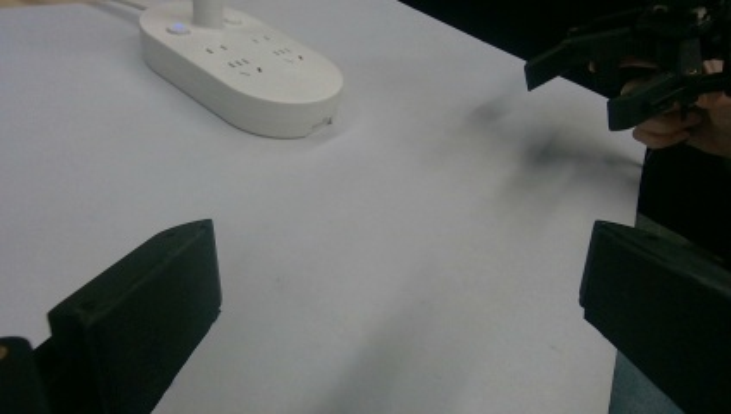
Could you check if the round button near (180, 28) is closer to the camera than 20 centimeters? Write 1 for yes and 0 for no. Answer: 0
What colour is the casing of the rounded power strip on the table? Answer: The power strip's casing is white.
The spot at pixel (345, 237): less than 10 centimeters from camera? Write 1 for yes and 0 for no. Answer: 0
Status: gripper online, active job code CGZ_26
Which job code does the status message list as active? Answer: CGZ_26
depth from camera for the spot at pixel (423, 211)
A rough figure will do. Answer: 26 centimeters
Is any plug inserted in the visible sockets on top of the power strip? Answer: No, none
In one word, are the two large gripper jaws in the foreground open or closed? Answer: Open
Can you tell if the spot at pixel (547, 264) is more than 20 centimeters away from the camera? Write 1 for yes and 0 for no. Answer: 1
